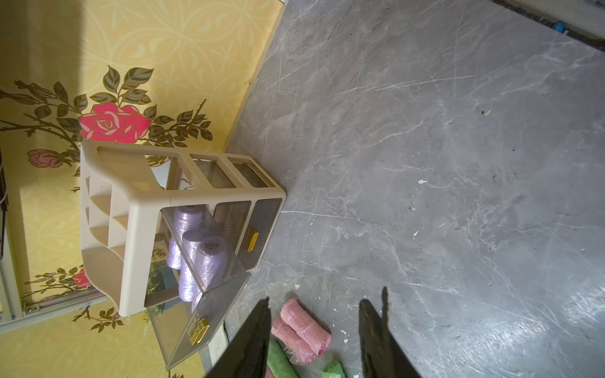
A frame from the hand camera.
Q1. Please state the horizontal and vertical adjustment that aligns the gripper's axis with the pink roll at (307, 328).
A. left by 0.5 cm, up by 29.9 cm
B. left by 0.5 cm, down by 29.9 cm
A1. B. left by 0.5 cm, down by 29.9 cm

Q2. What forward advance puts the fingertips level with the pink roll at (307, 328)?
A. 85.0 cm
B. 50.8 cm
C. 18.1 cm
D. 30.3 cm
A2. C. 18.1 cm

